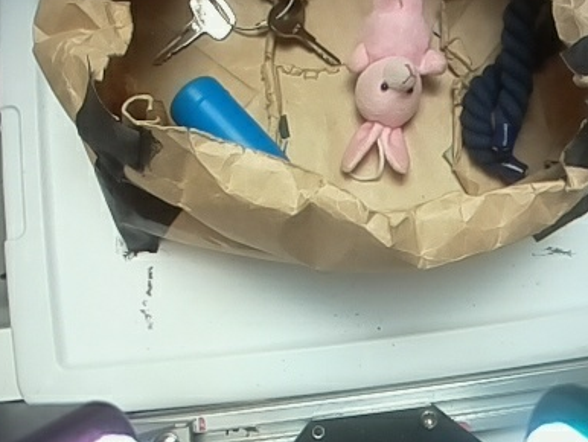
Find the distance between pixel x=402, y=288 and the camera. ~280 mm
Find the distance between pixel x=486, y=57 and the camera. ~286 mm
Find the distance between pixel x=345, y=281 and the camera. ~282 mm
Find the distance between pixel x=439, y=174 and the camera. ~277 mm
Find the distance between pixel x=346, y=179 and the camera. ~280 mm
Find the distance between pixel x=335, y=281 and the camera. ~283 mm
